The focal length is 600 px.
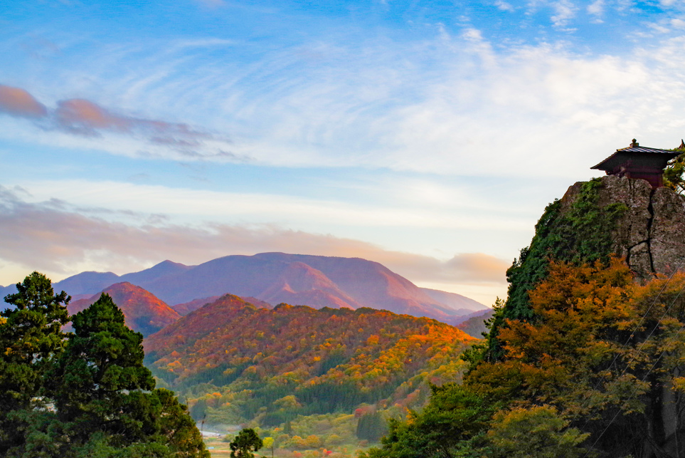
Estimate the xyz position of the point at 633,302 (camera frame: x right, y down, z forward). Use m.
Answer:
(10.62, 2.67, 21.89)

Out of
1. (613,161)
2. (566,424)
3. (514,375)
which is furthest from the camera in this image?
(613,161)

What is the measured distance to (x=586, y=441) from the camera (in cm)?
2260

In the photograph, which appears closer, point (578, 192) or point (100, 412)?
point (100, 412)

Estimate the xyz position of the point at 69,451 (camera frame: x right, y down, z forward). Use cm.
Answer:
(-968, 787, 2145)

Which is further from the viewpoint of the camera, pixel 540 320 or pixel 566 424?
pixel 540 320

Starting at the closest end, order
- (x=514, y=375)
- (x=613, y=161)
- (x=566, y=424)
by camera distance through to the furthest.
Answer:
(x=566, y=424)
(x=514, y=375)
(x=613, y=161)

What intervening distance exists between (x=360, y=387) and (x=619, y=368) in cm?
5316

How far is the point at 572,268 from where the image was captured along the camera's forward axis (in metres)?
25.0

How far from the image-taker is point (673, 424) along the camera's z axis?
21559 millimetres

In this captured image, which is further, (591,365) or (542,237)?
(542,237)

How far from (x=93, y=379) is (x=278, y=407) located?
55.0 meters

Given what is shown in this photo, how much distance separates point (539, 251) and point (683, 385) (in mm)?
9886

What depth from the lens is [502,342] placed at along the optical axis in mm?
27131

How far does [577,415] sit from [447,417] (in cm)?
451

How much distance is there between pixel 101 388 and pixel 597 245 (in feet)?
68.7

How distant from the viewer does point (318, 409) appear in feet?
239

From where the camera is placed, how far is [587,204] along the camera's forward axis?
2699 cm

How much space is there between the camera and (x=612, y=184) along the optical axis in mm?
26988

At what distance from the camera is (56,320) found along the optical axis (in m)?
25.4

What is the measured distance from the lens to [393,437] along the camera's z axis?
24.9 m

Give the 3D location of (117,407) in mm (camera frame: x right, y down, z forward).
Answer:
(-8281, 6559, 22214)

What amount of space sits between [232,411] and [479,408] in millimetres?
59759
